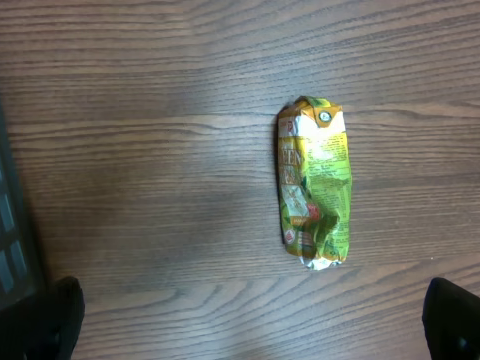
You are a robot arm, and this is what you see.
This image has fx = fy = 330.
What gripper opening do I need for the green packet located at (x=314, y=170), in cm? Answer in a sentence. For the green packet located at (x=314, y=170), the width is 6.4 cm.
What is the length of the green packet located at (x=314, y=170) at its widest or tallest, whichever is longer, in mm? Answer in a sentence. The longest measurement of the green packet located at (x=314, y=170) is around 142 mm.
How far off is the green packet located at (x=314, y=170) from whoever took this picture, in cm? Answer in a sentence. The distance from the camera to the green packet located at (x=314, y=170) is 25.8 cm.
